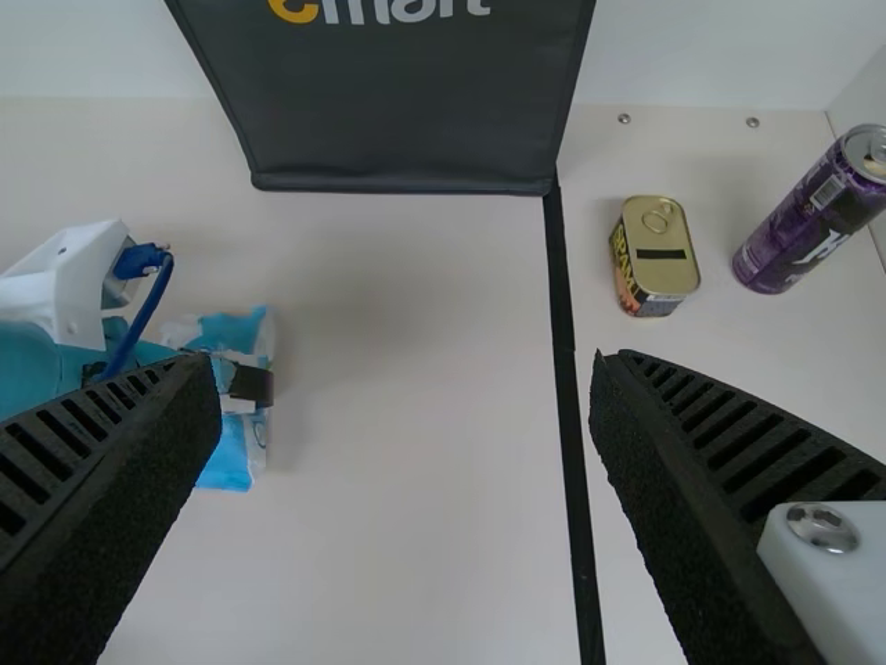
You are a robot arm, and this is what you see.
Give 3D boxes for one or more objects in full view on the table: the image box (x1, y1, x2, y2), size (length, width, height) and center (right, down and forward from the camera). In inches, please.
1. rectangular metal food can: [609, 195, 700, 317], [4.1, 2.5, 1.9], [7.2, -2.5, 19.2] in

